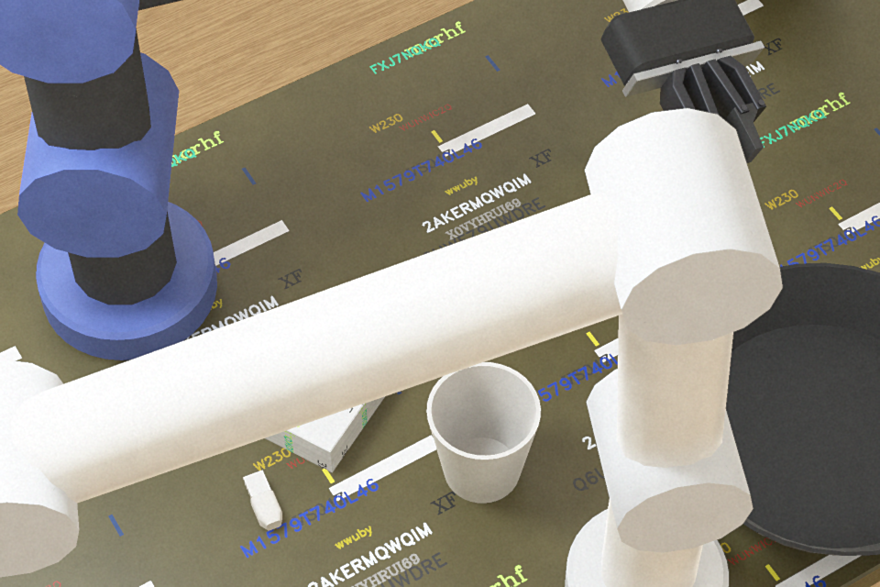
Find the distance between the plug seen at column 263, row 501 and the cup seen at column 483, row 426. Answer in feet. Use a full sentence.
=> The distance from the plug seen at column 263, row 501 to the cup seen at column 483, row 426 is 0.5ft.
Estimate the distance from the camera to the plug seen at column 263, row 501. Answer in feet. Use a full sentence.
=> Along the camera's viewing axis, the plug seen at column 263, row 501 is 4.7ft out.
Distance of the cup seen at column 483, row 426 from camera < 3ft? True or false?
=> false
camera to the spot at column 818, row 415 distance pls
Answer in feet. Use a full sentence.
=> Measured from the camera, the spot at column 818, row 415 is 4.9ft away.
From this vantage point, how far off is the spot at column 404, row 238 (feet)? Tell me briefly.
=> The spot at column 404, row 238 sits 5.2ft from the camera.
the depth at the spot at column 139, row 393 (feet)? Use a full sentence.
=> The range from the camera to the spot at column 139, row 393 is 3.6ft.
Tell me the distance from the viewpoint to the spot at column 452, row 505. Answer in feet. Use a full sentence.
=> The z-distance from the camera to the spot at column 452, row 505 is 4.8ft.
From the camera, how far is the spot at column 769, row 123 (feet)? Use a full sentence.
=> The camera sees the spot at column 769, row 123 at a depth of 5.4ft.
